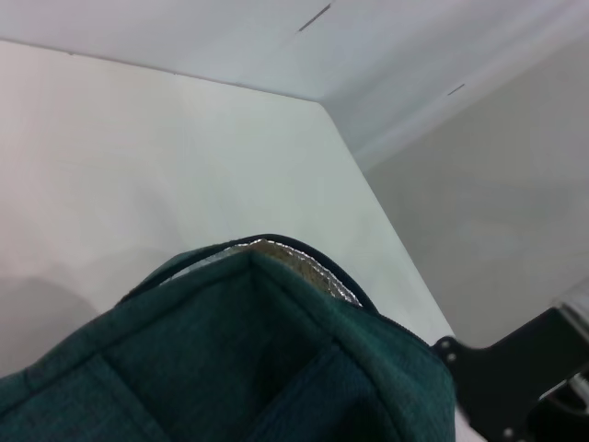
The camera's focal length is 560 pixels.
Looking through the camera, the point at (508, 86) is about 127.2 cm away.
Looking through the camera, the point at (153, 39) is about 48.8 cm away.
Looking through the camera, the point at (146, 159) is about 46.1 cm away.
